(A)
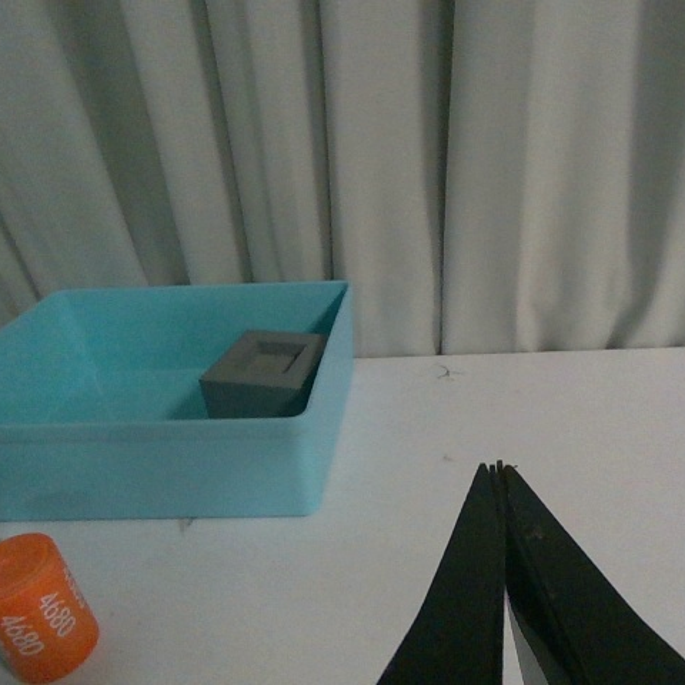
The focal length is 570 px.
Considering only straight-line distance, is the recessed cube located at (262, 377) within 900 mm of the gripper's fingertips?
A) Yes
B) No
A
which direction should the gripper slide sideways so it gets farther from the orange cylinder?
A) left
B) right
B
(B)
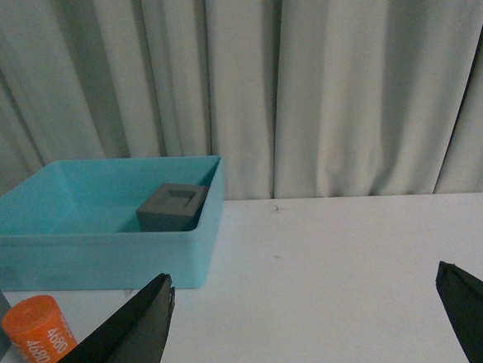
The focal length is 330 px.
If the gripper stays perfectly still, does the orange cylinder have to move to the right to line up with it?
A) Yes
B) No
A
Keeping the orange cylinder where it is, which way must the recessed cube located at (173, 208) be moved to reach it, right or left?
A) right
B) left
B
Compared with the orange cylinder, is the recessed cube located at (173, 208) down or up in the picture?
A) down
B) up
B
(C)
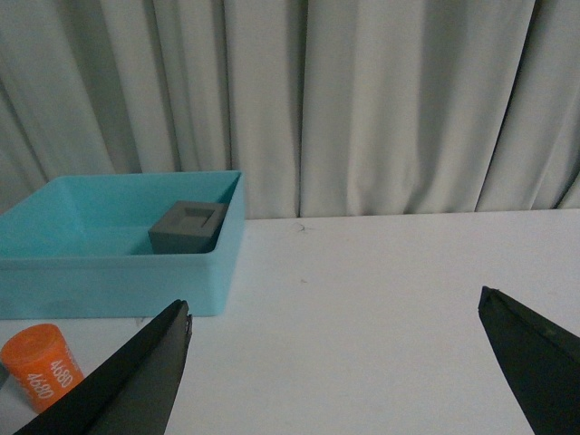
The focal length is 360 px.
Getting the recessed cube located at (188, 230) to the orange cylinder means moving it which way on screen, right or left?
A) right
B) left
B
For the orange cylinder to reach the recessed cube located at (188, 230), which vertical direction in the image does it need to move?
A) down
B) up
B
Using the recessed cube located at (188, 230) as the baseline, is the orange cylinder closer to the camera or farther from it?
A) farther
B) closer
B
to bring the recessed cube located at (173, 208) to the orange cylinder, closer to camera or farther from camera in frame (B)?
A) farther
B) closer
B
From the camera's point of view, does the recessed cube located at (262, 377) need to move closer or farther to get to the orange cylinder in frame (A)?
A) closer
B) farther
A
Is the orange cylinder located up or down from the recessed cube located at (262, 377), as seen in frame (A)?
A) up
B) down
B
